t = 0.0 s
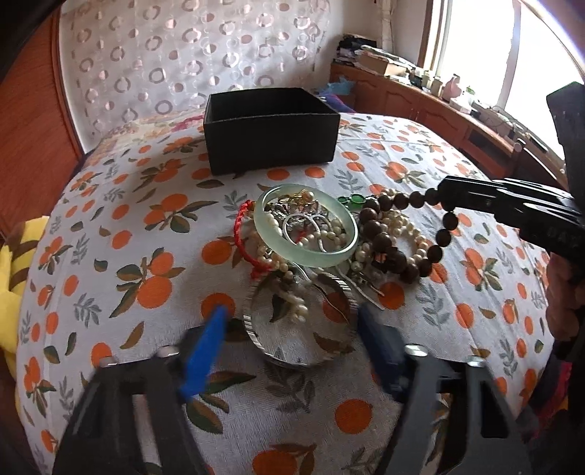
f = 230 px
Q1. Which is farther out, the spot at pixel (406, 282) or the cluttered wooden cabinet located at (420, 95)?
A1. The cluttered wooden cabinet located at (420, 95) is farther.

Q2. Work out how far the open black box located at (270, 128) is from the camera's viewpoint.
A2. About 17.8 centimetres from the camera.

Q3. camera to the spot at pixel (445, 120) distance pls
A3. The spot at pixel (445, 120) sits about 94.4 centimetres away.

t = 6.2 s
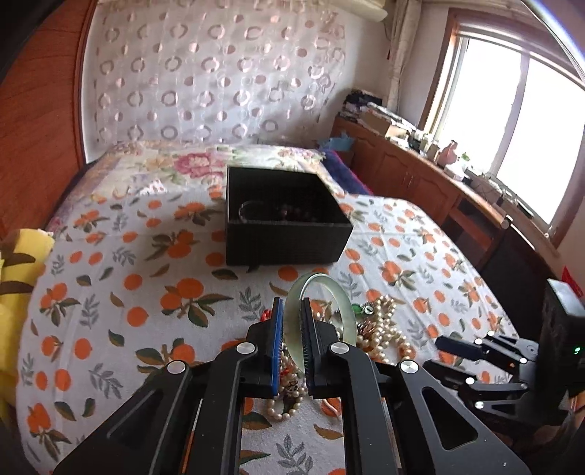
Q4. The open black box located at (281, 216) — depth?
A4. I'd estimate 27.4 centimetres.

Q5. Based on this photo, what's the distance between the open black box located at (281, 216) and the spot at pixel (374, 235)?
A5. My estimate is 15.3 centimetres.

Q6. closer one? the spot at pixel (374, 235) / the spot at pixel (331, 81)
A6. It's the spot at pixel (374, 235).

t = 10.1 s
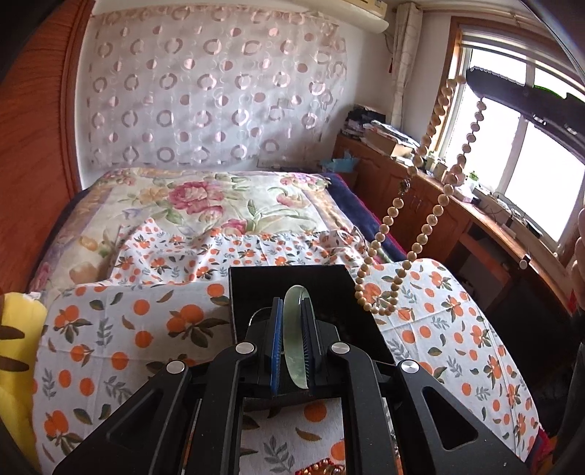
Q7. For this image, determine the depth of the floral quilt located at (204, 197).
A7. 94.5 centimetres, roughly.

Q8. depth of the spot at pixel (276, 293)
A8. It's 23.8 centimetres away.

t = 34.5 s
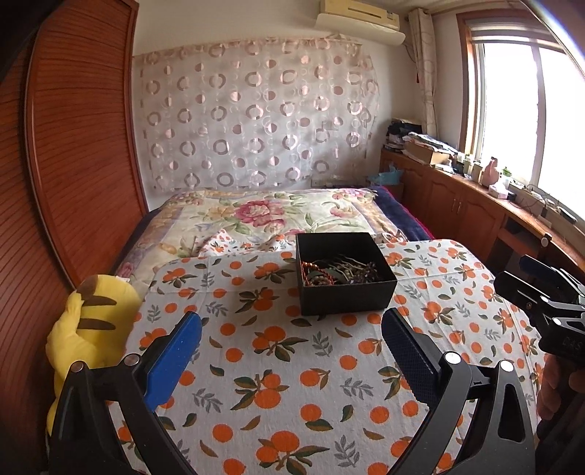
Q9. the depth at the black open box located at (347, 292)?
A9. I'd say 27.4 centimetres.

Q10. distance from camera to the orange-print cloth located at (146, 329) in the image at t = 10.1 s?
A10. The depth is 19.1 centimetres.

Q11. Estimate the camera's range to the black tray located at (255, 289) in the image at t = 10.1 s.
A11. Looks like 22.9 centimetres.

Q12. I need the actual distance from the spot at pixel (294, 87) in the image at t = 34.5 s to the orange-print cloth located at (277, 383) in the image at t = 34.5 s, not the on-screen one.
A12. I get 214.4 centimetres.

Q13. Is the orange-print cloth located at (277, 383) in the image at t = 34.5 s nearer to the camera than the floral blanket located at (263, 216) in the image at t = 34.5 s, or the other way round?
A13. the orange-print cloth

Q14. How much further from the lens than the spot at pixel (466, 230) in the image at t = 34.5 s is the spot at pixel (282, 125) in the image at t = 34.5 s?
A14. Something like 65.0 centimetres.

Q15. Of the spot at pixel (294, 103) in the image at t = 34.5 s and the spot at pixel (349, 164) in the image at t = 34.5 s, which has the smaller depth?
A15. It's the spot at pixel (294, 103) in the image at t = 34.5 s.

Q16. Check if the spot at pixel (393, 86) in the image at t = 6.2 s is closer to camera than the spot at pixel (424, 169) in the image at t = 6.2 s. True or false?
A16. false

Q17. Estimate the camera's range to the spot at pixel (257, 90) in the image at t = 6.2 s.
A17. Depth: 160.9 centimetres.

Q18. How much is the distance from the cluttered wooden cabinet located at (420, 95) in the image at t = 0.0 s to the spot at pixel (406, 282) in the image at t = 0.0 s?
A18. I'd say 154.5 centimetres.

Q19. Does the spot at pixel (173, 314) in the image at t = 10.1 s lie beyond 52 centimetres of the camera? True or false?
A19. false

